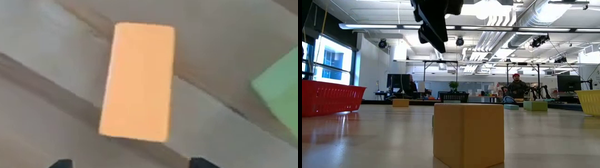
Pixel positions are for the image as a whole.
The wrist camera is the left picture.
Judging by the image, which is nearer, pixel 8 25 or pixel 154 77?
pixel 154 77

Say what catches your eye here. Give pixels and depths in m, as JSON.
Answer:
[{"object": "orange bar", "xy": [139, 81], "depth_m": 0.153}]

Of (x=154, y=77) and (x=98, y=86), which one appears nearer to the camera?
(x=154, y=77)

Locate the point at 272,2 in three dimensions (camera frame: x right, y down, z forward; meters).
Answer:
(0.056, -0.037, 0.180)

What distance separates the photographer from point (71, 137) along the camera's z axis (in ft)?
0.676

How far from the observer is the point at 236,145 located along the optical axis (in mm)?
203

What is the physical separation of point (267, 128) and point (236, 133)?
0.016 m

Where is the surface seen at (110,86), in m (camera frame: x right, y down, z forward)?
(-0.017, 0.001, 0.152)

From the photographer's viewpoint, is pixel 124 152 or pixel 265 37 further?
pixel 124 152

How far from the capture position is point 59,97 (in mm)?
199

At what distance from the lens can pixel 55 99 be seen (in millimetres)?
199

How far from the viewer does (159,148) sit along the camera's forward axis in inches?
8.09

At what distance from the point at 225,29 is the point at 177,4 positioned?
2.6 cm

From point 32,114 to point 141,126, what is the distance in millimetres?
85

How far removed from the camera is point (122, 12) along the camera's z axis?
184 mm

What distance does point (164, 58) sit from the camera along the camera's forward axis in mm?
157

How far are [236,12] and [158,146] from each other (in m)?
0.081

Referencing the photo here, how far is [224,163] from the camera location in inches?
8.14
